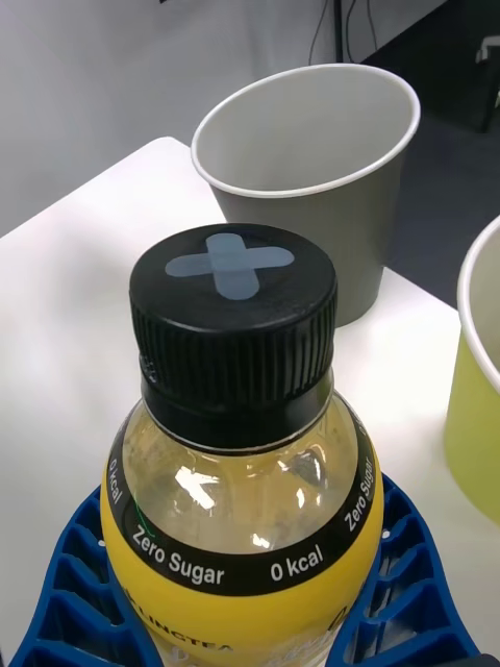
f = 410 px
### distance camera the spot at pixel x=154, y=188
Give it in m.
Roughly 0.783 m.

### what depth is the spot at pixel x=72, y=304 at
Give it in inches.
I'd say 25.7 in.

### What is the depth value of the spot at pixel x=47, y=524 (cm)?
Estimated at 45.2 cm.

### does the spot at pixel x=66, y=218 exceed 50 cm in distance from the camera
Yes

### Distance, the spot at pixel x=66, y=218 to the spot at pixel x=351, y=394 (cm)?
approx 65.4 cm

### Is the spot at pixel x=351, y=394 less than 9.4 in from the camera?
No

